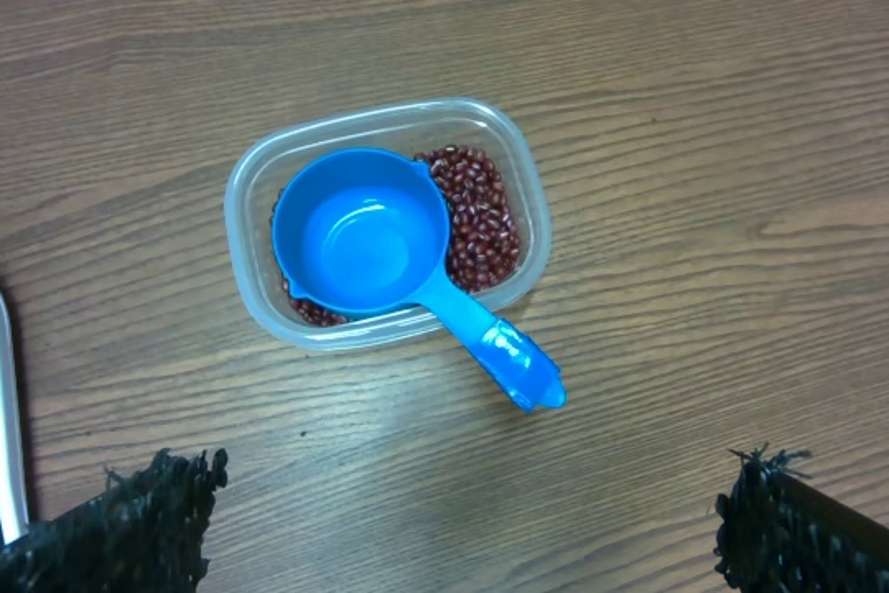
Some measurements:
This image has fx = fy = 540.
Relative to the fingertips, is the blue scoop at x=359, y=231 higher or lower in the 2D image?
higher
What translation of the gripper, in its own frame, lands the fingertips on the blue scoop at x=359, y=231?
6.8 centimeters left, 2.4 centimeters down, 22.2 centimeters forward
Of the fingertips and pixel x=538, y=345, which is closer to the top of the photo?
pixel x=538, y=345
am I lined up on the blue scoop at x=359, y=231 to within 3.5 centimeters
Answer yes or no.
no
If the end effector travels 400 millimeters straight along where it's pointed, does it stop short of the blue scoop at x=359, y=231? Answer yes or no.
no
